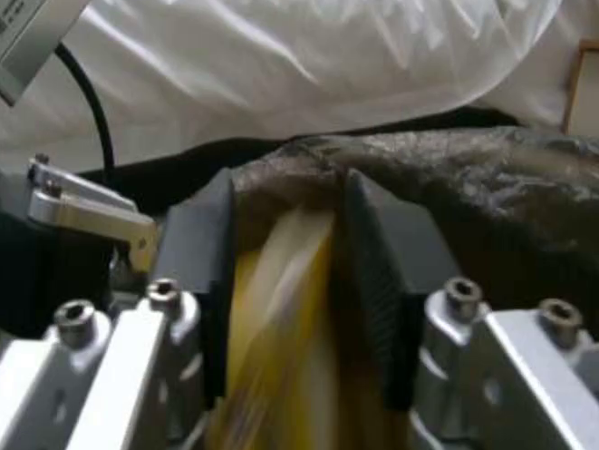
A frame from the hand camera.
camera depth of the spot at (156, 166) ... 62 cm
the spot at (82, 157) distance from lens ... 55 cm
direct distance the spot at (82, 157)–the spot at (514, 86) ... 78 cm
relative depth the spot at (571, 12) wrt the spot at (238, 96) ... 32 cm
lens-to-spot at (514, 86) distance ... 88 cm
